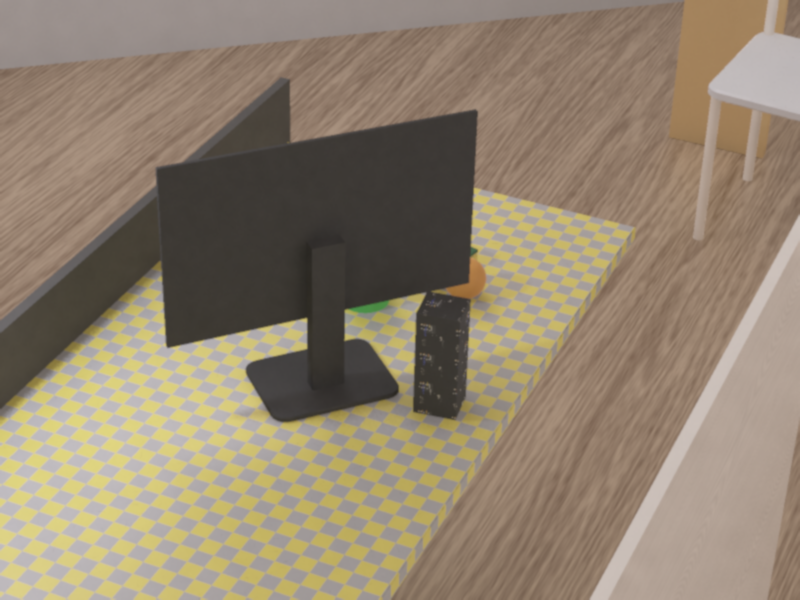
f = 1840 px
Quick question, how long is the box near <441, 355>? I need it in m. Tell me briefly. At full length, the box near <441, 355> measures close to 0.2 meters.
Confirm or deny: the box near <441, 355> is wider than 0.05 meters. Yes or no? Yes
